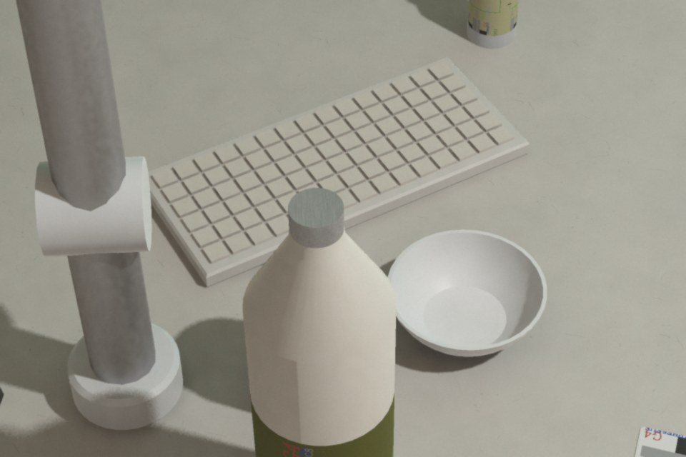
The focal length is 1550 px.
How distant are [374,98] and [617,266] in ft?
0.860

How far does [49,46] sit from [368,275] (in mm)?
223

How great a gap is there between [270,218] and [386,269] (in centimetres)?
10.2

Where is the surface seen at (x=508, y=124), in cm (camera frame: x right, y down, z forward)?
(14.0, -8.8, 130.7)

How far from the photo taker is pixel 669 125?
1.324 meters

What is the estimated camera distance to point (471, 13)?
1383mm

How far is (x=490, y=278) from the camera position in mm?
1191

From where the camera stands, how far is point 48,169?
97.8 cm

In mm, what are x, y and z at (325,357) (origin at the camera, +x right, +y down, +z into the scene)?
(-10, 71, 852)

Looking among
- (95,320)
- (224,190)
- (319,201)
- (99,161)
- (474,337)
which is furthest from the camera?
(224,190)

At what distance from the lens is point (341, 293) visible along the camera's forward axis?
0.844 metres

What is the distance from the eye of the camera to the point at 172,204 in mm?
1242

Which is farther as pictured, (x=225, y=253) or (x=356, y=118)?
(x=356, y=118)

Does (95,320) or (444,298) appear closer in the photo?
(95,320)

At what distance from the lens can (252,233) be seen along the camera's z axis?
3.998 ft

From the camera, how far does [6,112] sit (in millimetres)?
1346

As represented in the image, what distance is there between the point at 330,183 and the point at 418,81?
146mm
